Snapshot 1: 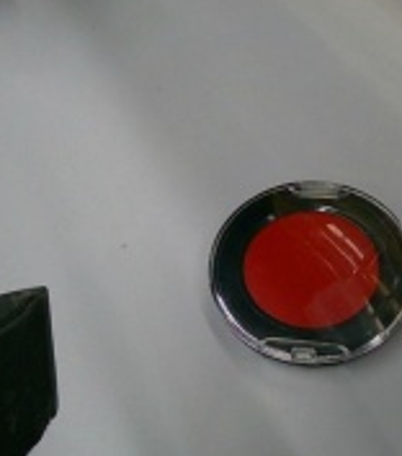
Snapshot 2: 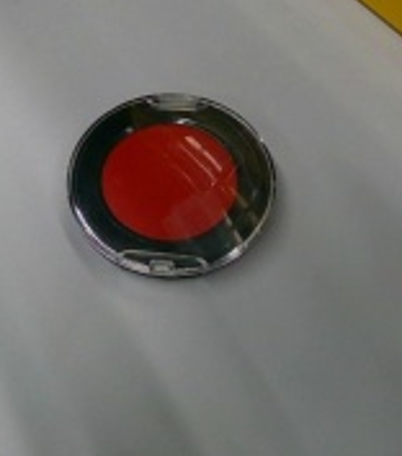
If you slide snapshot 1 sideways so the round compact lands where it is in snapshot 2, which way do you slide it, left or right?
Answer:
left
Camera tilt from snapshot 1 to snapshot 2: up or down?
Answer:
down
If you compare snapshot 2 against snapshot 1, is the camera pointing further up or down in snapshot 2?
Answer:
down
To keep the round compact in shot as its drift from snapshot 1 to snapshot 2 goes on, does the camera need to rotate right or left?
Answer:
left
